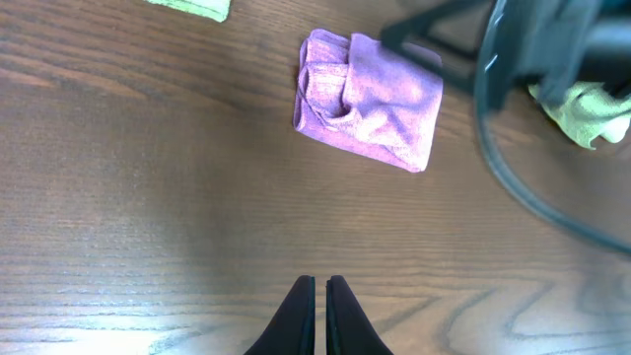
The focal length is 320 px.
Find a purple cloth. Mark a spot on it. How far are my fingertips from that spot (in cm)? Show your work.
Where the fingertips would meet: pixel (314, 291), depth: about 9.5 cm
Purple cloth: pixel (369, 97), depth: about 29.8 cm
Forward = object depth - fingertip depth = 29.8 - 9.5 = 20.3 cm
Right of the fingertips: about 4.8 cm
Down from the fingertips: about -10.9 cm
Total distance = sqrt(forward^2 + right^2 + down^2) = sqrt(20.3^2 + 4.8^2 + (-10.9)^2) = 23.5 cm
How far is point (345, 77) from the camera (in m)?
0.29
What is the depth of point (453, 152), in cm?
38.3
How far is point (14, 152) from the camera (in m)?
0.22
